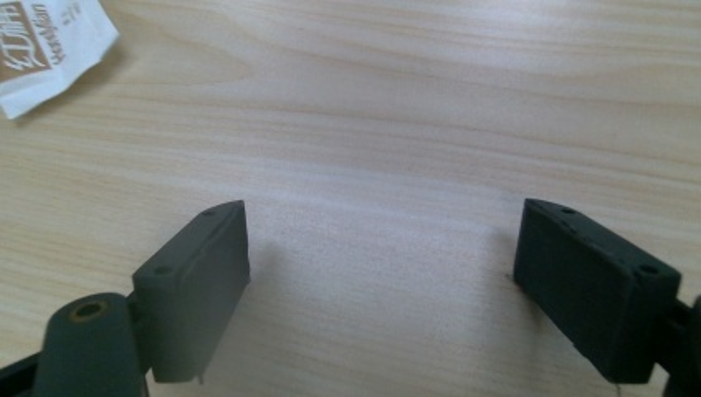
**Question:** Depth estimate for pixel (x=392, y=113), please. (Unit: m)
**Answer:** 0.133m from the camera.

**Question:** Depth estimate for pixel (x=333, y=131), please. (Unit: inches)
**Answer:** About 5.2in from the camera.

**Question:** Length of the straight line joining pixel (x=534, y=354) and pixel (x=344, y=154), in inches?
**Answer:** Around 3.4in.

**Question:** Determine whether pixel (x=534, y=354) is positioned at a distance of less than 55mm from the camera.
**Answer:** Nope.

